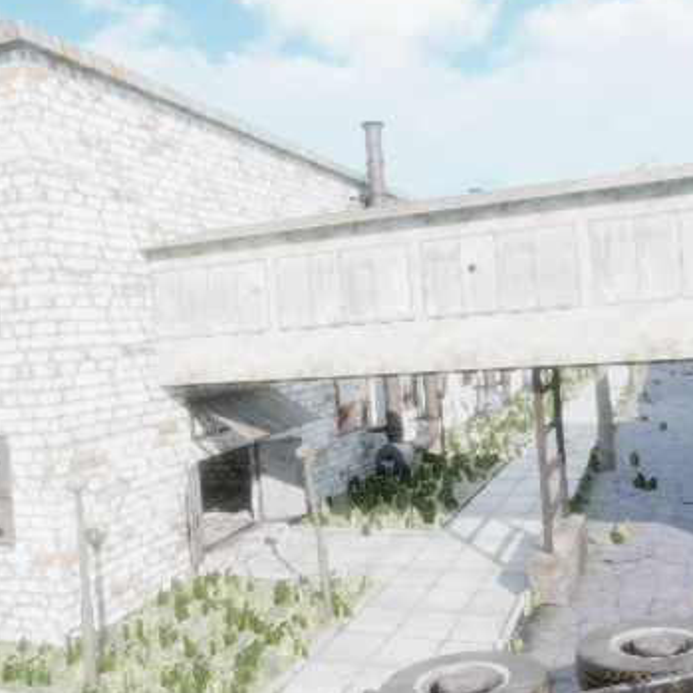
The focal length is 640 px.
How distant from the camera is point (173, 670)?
1103 cm

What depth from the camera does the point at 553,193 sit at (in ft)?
34.7

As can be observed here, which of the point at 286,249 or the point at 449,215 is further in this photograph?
the point at 286,249

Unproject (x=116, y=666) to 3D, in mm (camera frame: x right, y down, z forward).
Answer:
(-3709, 5337, 11796)

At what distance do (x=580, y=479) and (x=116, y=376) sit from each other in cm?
1305

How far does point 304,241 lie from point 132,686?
26.8ft

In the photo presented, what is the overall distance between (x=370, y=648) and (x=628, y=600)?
4789 millimetres

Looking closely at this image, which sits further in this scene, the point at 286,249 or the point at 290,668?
the point at 286,249

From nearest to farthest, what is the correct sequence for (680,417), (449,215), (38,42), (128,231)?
1. (449,215)
2. (38,42)
3. (128,231)
4. (680,417)

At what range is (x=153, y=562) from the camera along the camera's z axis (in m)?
14.8

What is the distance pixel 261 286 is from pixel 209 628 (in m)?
9.13

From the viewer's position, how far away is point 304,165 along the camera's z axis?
2108 centimetres

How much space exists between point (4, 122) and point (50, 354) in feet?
14.5

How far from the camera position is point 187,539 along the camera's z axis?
51.5 ft

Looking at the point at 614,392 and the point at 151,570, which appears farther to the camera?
the point at 614,392

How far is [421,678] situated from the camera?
4921 mm

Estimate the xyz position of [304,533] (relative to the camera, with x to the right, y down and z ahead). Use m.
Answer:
(-0.97, 5.04, 18.02)

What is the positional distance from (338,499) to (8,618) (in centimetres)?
971

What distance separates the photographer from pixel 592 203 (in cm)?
1045

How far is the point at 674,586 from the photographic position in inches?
453

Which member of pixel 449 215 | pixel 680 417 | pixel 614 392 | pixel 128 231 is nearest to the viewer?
pixel 449 215

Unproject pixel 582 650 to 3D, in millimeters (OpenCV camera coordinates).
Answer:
(1890, 2406, 4880)

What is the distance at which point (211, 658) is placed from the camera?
1166 centimetres
